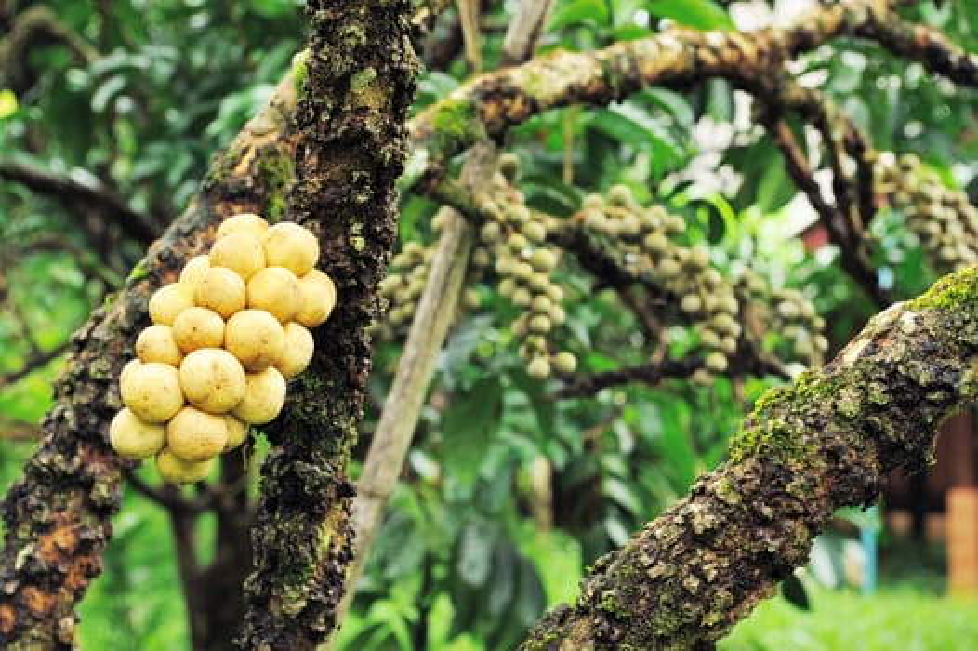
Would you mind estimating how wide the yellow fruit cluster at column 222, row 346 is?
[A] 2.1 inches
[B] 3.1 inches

B

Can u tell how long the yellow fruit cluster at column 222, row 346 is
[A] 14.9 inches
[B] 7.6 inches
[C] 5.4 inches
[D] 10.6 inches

C

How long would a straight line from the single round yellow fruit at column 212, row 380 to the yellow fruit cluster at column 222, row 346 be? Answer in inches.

1.0 inches

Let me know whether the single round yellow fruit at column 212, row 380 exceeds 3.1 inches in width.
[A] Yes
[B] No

B

